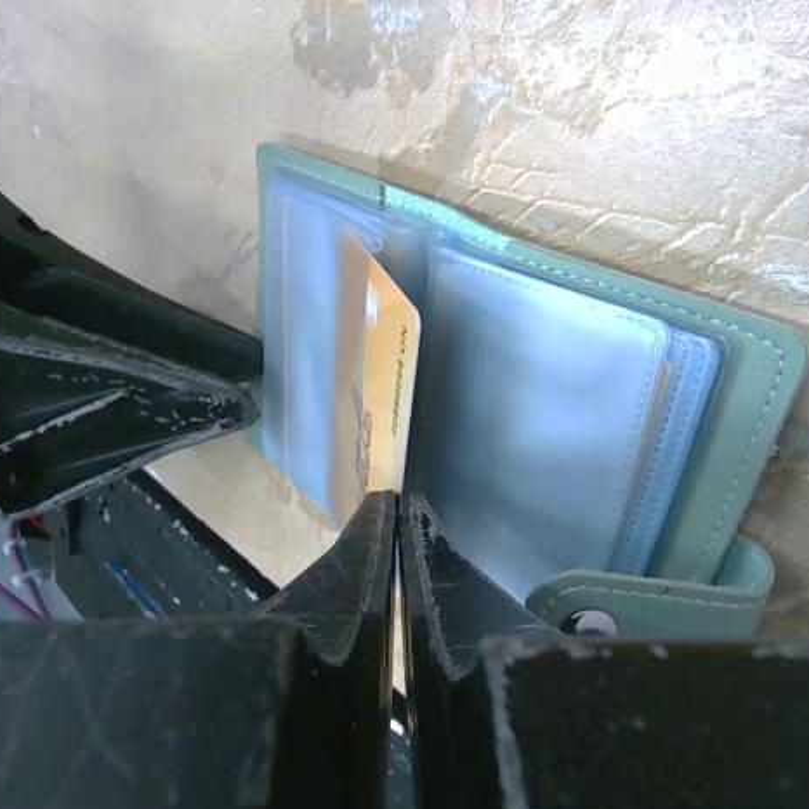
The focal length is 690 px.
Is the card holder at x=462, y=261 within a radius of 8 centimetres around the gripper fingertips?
Yes
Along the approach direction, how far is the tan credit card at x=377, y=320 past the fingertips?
Around 3.2 centimetres
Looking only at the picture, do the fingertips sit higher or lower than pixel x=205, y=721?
Higher
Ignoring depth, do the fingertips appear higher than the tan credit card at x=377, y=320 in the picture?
No
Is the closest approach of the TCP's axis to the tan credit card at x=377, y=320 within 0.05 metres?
Yes
